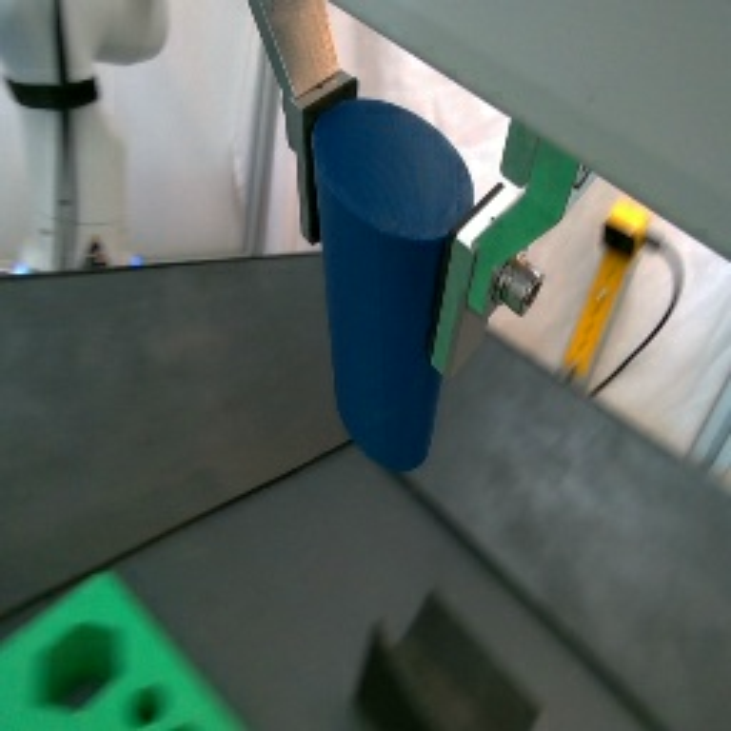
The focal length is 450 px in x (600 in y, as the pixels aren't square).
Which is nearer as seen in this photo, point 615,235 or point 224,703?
point 224,703

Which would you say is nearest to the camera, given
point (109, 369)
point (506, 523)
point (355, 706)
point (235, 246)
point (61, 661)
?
point (61, 661)

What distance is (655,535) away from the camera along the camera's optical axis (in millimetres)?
486

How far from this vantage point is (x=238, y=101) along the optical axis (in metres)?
1.02

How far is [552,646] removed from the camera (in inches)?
18.64

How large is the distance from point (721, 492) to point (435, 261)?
540 mm

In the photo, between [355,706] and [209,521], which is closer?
[355,706]

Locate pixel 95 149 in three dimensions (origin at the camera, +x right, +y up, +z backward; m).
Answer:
(-0.311, 0.196, -0.527)

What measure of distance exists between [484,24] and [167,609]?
0.42 m

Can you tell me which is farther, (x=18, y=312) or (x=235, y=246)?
(x=235, y=246)

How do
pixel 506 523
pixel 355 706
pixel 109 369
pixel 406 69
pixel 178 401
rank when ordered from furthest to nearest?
pixel 406 69
pixel 506 523
pixel 178 401
pixel 109 369
pixel 355 706

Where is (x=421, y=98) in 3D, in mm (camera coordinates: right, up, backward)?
(109, 343, -753)

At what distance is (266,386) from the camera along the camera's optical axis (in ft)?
1.80

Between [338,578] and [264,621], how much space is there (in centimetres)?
8.7

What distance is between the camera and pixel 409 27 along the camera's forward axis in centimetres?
8.3

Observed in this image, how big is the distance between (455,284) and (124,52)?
0.60 meters

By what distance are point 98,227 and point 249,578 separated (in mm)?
395

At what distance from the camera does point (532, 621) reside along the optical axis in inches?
19.39

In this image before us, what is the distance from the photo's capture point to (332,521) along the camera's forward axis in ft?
1.71

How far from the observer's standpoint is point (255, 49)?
3.208 ft

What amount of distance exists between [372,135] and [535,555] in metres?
0.48

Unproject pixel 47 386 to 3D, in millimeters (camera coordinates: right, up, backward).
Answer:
(-277, -12, -395)

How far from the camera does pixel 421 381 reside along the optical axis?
148mm
